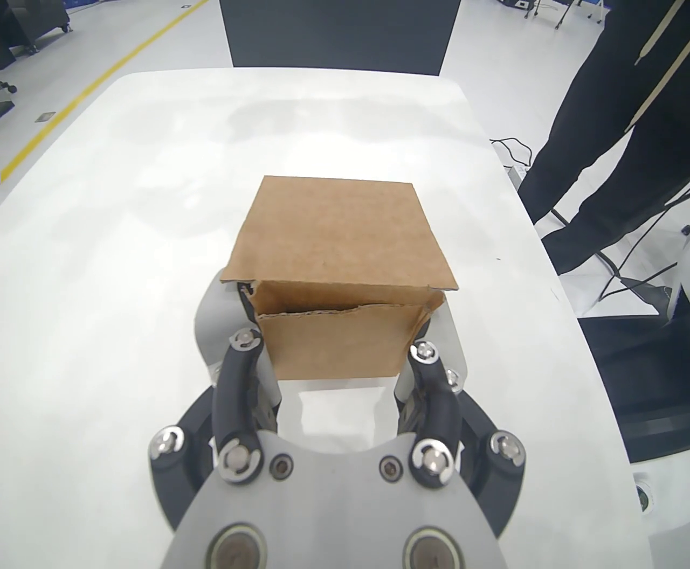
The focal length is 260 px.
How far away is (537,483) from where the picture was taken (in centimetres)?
14.6

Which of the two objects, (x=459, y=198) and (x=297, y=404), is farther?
(x=459, y=198)

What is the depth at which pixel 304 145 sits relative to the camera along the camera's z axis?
0.317 m

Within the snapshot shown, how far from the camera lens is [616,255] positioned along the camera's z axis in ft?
3.774

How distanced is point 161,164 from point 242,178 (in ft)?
0.345

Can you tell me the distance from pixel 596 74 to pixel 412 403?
3.076ft

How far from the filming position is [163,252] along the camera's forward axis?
23.1cm

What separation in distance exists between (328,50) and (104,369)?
1081 mm

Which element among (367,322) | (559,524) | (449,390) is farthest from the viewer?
(559,524)

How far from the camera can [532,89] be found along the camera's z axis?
2088mm

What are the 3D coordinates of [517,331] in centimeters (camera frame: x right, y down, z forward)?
(14.2, 3.4, 19.8)

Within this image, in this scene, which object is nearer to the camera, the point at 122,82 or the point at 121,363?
the point at 121,363

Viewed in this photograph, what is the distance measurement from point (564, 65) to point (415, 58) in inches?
129.35

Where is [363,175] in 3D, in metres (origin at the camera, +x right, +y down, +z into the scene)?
(0.030, -0.128, 0.291)

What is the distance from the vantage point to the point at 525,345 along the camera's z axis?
0.192 metres

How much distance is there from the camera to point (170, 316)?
201 mm

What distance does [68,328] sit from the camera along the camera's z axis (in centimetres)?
19.3

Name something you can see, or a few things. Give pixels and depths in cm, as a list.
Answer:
- carton [339, 253]: 9.8 cm
- black panel [339, 33]: 78.1 cm
